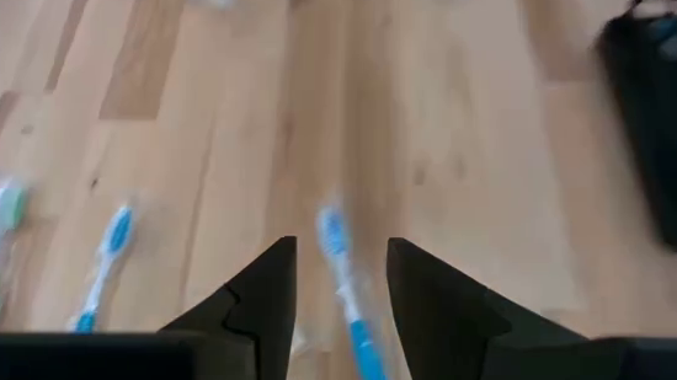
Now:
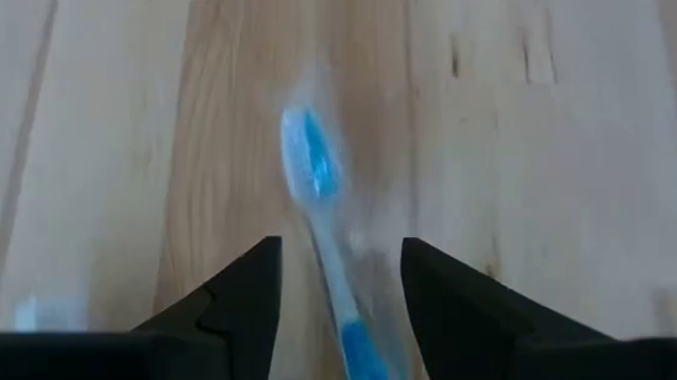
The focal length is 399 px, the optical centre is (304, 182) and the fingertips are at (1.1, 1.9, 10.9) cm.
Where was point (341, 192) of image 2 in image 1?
[350, 251]
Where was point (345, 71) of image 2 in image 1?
[352, 187]
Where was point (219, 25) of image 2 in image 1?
[288, 163]
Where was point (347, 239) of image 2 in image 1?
[352, 275]
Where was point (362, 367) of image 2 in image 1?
[361, 345]
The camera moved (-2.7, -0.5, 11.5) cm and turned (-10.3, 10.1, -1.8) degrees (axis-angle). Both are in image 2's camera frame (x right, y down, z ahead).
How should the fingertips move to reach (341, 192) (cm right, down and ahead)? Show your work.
Same point in image 1: (350, 251)
Lens distortion: small
Without the rotation = (350, 251) rotated by (10.3, -10.1, 1.8) degrees = (278, 179)
Disparity in x = 278 - 341 = -63 px
Pixels from centre = 278 - 304 = -26 px
Depth = (focal length × move right - pixels from centre × move ahead) / disparity = (399 × (-2.7) - (-26) × 11.5) / (-63) = (-1077.3 - (-299)) / (-63) = -778.3 / (-63) = 12.4 cm
Right of the camera = (x - centre x) × depth / focal length = (341 - 304) × 12.4 / 399 = 1.1 cm
Down from the camera = (y - centre y) × depth / focal length = (192 - 182) × 12.4 / 399 = 0.3 cm
From the fingertips = (right, down, depth) - fingertips = (1.1, 0.3, 12.4) - (1.1, 1.9, 10.9) = (0.0, -1.6, 1.5) cm
Between the fingers? no
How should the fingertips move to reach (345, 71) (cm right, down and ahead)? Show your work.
Same point in image 1: (352, 187)
Lens distortion: small
Without the rotation = (352, 187) rotated by (10.3, -10.1, 1.8) degrees = (282, 115)
Disparity in x = 282 - 345 = -63 px
Pixels from centre = 282 - 304 = -22 px
Depth = (focal length × move right - pixels from centre × move ahead) / disparity = (399 × (-2.7) - (-22) × 11.5) / (-63) = (-1077.3 - (-253)) / (-63) = -824.3 / (-63) = 13.1 cm
Right of the camera = (x - centre x) × depth / focal length = (345 - 304) × 13.1 / 399 = 1.3 cm
Down from the camera = (y - centre y) × depth / focal length = (71 - 182) × 13.1 / 399 = -3.6 cm
From the fingertips = (right, down, depth) - fingertips = (1.3, -3.6, 13.1) - (1.1, 1.9, 10.9) = (0.2, -5.5, 2.2) cm
Between the fingers? no
